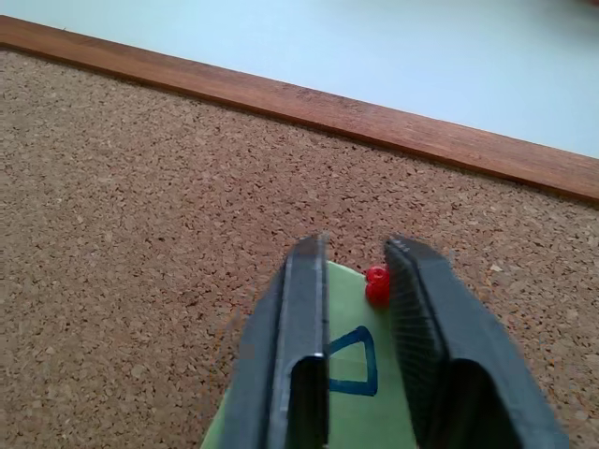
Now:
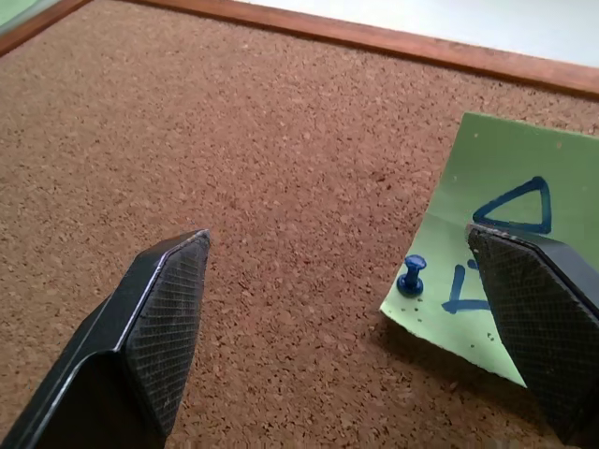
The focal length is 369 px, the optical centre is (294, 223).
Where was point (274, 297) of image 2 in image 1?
out of view
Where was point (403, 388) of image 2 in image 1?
out of view
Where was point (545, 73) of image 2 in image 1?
[402, 132]
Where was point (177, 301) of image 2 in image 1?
on the gripper
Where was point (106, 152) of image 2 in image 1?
out of view
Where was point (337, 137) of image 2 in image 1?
[146, 236]
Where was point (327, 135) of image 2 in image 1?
[133, 234]
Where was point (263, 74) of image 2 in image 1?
[68, 139]
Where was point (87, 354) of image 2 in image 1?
on the gripper
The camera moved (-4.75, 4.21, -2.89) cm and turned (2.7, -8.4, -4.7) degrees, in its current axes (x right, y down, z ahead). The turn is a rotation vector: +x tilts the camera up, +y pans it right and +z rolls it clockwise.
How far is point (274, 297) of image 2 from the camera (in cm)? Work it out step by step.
Match in image 1: out of view, so can't triangulate
Estimated depth ≈ 11.4 cm
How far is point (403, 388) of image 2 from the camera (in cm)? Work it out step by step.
Match in image 1: out of view, so can't triangulate
Estimated depth ≈ 9.6 cm
